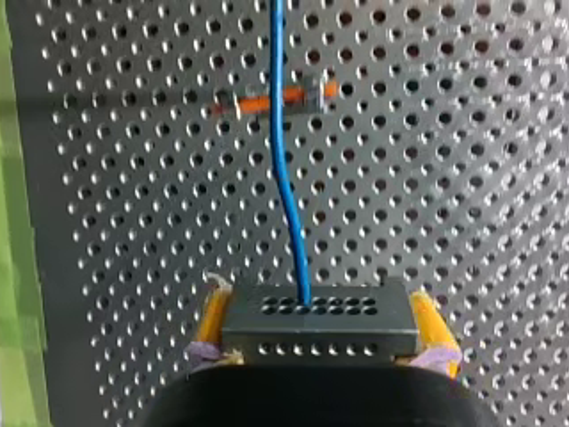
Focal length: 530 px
Find the depth of pixel 457,116. Measure in millimeters. Roughly is fine.
320
what depth is pixel 237,189 at
Measure in millimeters. Roughly is fine.
351
What distance is pixel 148,257 from the camera at (millimeters)? Roughly is fine.
373
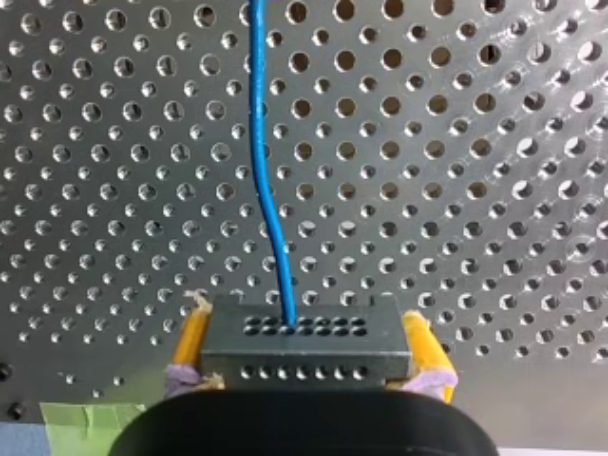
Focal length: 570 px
Find the depth of the perforated table at 512,190. Measure in millimeters. Roughly is fine.
255
what depth is pixel 422,282 at
Measure in millimeters. Roughly is fine.
279
What distance is pixel 69,342 from the camera at (millimeters)? Roughly is fine.
323
